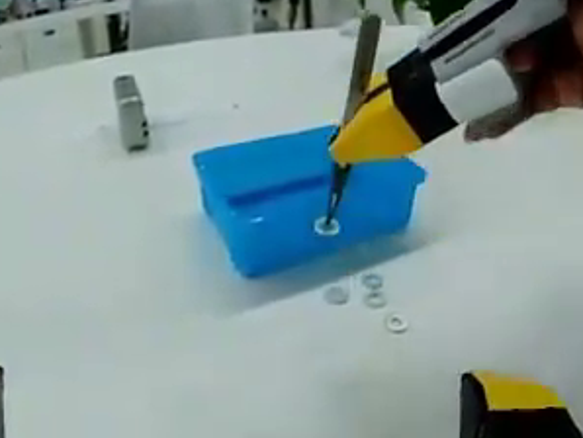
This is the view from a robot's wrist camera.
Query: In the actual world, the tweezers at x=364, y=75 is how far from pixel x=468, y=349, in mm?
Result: Roughly 183 millimetres.
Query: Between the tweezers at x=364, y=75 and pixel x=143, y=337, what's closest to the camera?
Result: The tweezers at x=364, y=75 is closer to the camera.
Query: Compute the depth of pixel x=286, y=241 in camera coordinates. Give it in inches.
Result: It's about 12 inches away.
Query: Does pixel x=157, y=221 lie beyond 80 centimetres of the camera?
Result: No
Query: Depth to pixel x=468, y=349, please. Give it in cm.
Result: Somewhere near 25 centimetres.
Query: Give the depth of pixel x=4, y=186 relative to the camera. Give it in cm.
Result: It's 40 centimetres away.
